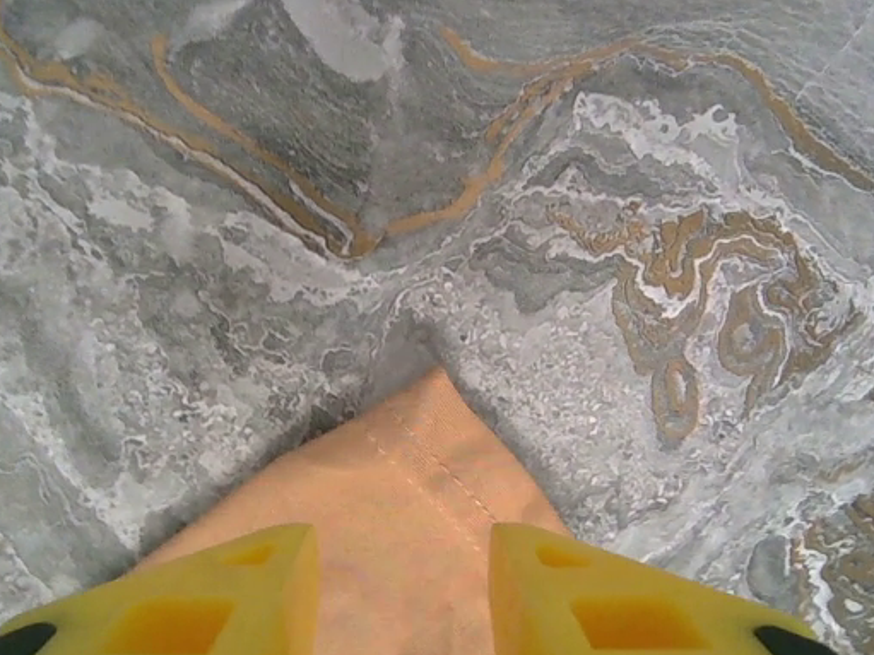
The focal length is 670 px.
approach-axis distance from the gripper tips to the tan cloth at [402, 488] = 3 cm
